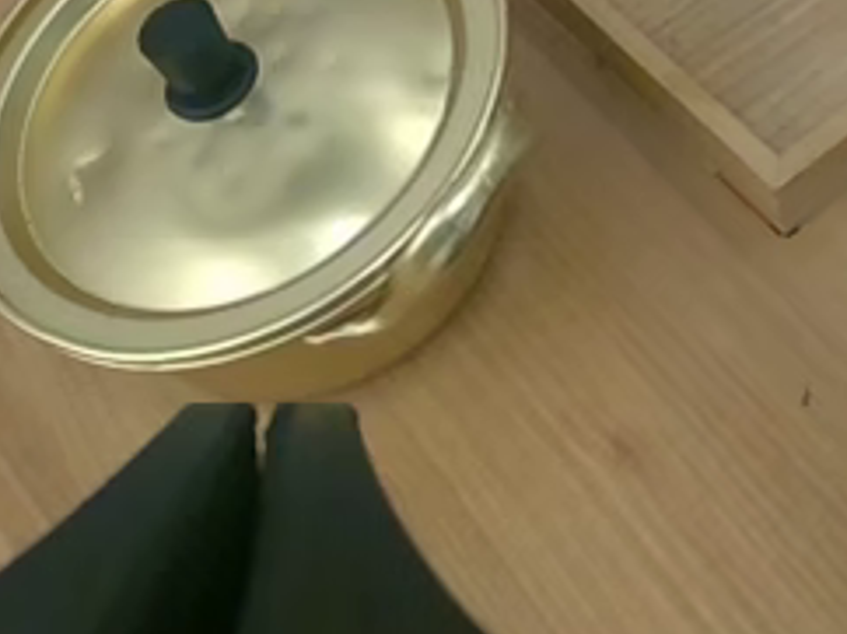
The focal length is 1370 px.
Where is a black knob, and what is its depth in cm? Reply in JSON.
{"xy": [197, 50], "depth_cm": 35.7}
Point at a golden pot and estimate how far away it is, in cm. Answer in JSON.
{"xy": [232, 124], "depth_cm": 36.8}
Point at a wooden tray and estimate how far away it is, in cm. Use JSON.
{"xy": [799, 138], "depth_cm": 38.8}
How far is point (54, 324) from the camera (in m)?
0.35
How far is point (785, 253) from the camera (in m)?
0.38
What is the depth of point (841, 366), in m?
0.36
